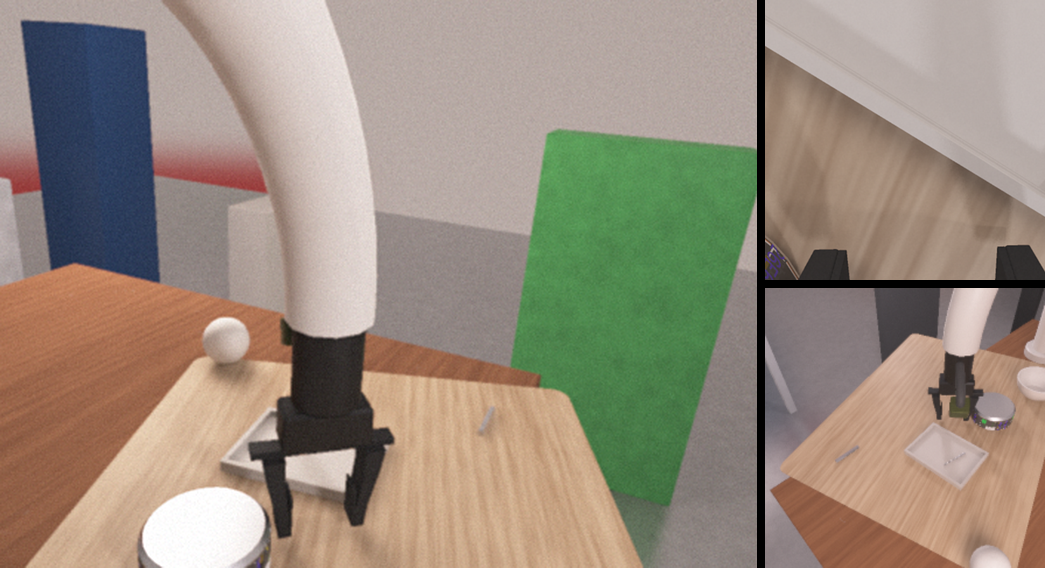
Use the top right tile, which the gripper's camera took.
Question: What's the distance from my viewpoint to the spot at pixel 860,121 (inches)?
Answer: 4.6 inches or so.

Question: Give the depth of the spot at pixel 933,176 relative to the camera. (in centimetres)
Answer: It's 12.4 centimetres away.

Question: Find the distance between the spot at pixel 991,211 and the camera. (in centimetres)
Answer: Around 12.8 centimetres.

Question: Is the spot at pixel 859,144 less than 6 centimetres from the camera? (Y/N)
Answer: N.

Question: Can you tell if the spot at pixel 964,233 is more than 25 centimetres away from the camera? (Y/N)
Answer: N.

